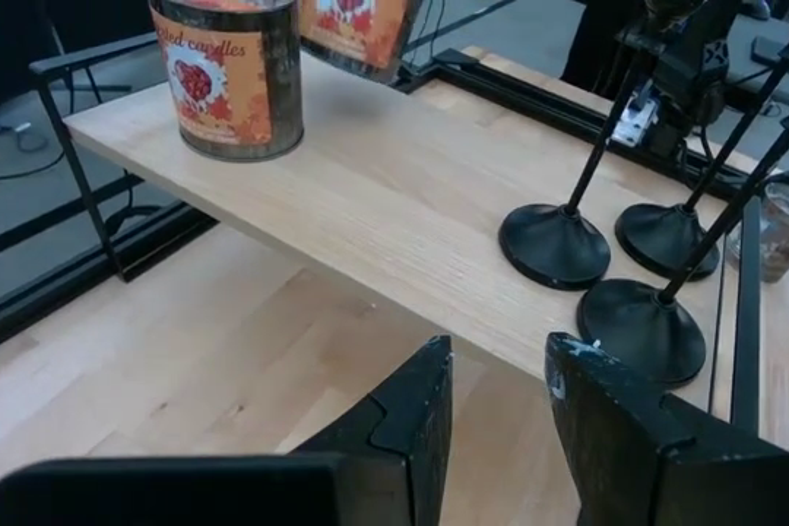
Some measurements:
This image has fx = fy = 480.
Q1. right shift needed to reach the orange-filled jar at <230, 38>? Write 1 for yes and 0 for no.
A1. 0

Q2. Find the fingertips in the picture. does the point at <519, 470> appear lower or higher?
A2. lower

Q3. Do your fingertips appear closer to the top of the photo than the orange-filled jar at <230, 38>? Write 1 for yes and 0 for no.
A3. 0

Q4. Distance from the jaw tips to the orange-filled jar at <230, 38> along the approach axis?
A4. about 163 millimetres

